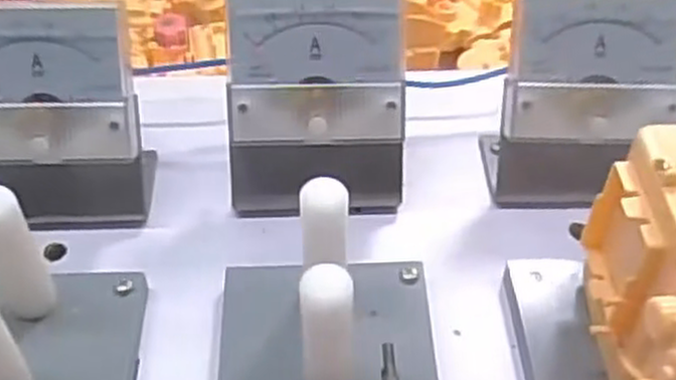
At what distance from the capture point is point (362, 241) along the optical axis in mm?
300

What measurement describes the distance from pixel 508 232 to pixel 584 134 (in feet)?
0.15

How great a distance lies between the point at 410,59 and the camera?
16.18 inches

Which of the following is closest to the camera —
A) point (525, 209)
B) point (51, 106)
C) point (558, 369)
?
point (558, 369)

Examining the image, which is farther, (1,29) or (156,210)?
(156,210)

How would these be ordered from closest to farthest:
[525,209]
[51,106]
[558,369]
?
[558,369]
[51,106]
[525,209]

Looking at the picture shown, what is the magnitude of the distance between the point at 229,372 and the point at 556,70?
157 mm

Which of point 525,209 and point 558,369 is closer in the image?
point 558,369

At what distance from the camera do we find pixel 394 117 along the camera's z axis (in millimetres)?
289

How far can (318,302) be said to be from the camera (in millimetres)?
217

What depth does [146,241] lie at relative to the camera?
0.30 metres

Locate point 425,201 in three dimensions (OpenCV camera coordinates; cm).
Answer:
(3.5, 0.5, 32.0)

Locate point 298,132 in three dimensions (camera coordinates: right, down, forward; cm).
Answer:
(-1.4, -2.1, 29.0)

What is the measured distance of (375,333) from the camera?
0.26 metres

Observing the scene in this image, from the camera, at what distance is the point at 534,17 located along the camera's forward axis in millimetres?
285

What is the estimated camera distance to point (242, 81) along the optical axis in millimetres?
288

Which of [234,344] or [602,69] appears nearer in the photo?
[234,344]

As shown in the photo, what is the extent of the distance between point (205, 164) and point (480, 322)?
12.9 centimetres

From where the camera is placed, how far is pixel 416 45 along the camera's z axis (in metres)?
0.41

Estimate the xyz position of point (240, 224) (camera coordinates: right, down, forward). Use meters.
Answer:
(-0.037, 0.013, 0.306)

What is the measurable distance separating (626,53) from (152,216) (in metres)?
0.19

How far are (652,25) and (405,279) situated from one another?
0.416 ft

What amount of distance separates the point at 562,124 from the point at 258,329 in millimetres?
132
